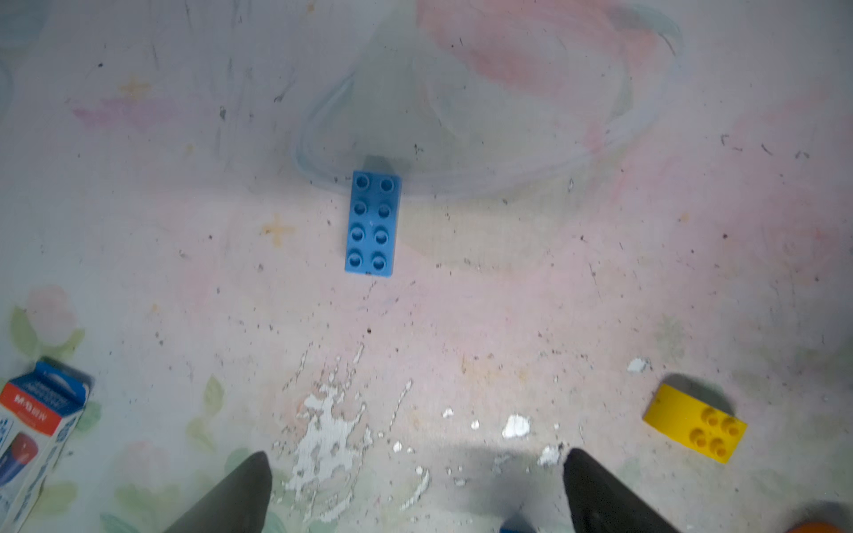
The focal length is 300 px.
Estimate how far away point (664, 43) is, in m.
0.205
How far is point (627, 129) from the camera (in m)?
0.211
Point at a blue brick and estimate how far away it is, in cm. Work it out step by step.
Position in the image: (372, 224)
Edge pixels: (349, 221), (396, 226)
Size in the image = √((396 − 349)² + (226 − 221)²) = 47 px
Physical size ≈ 3.2 cm
Distance = focal length × physical size / size in the image = 300 × 3.2 / 47 = 20.4 cm
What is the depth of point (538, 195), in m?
0.217
